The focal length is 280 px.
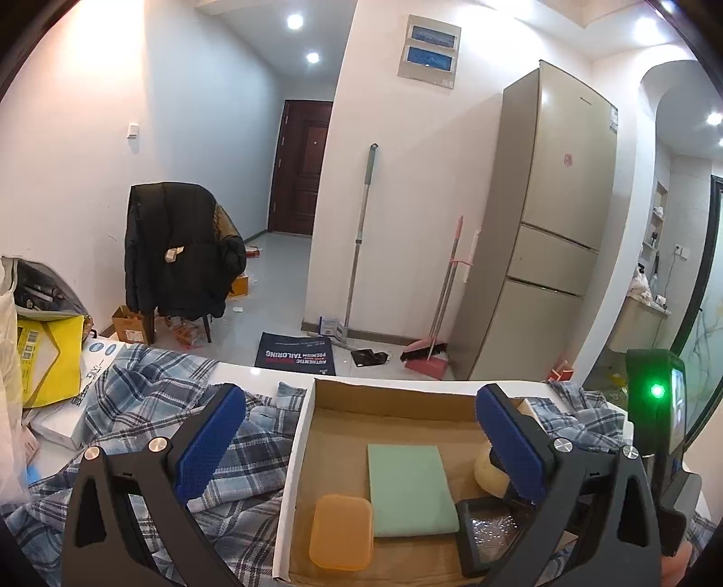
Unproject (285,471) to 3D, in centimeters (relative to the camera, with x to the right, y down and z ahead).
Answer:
(-6.4, 14.0, 19.7)

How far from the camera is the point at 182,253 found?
41.11 inches

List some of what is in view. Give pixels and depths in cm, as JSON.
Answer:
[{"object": "orange case", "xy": [342, 531], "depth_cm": 14.1}]

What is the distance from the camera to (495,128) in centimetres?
121.9

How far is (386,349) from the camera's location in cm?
171.1

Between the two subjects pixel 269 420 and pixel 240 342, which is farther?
pixel 240 342

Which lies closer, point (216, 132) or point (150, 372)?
point (150, 372)

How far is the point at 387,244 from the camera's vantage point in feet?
5.04

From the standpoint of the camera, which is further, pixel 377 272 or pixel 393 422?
pixel 377 272

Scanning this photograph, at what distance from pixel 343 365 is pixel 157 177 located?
1853 millimetres

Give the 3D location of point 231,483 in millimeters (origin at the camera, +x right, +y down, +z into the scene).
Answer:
(-103, 141, 169)

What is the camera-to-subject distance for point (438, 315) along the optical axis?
4.723 feet

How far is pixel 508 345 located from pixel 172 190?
1.76 meters

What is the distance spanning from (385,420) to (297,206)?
163.00 inches

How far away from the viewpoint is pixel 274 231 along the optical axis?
4.12 m

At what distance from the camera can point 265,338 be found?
1591 millimetres

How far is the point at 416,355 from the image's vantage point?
5.170 ft

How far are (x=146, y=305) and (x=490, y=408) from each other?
1499mm
